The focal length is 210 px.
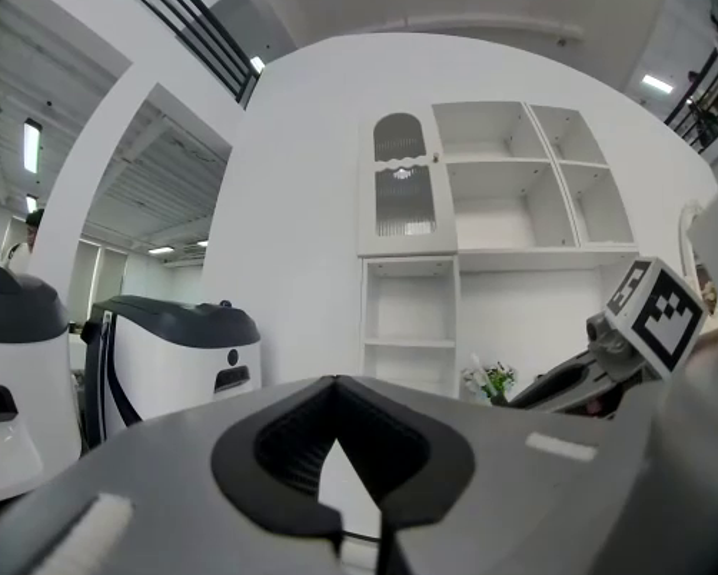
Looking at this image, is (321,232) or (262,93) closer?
(321,232)

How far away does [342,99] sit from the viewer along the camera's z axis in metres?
1.119

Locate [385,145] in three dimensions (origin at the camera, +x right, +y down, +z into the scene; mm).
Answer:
(106, -520, 699)

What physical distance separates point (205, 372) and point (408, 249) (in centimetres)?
68.5

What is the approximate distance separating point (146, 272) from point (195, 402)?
221.30 inches

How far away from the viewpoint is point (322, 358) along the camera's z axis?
0.898m

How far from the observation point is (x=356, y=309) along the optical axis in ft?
2.912

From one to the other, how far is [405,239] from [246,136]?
163.4 cm

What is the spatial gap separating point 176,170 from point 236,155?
1259 mm

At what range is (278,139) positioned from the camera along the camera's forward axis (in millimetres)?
1213

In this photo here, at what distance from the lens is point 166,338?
0.432m

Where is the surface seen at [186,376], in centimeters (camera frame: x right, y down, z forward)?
(-44.8, 24.7, 45.0)

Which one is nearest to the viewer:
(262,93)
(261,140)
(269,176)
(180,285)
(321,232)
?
(321,232)

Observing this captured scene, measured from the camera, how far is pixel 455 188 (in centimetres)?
78.0

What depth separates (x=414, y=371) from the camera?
80.3 centimetres

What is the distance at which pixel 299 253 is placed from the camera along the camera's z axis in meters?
1.007

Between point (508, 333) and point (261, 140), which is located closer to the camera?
point (508, 333)

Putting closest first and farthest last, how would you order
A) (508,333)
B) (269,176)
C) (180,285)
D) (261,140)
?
(508,333)
(269,176)
(261,140)
(180,285)

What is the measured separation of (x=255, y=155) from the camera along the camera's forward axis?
1.253 metres

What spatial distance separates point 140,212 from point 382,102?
4.109 metres

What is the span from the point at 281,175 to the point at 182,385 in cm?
117.2

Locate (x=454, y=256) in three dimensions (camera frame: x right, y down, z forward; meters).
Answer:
(0.274, -0.086, 0.595)

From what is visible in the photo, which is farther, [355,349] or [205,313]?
[355,349]
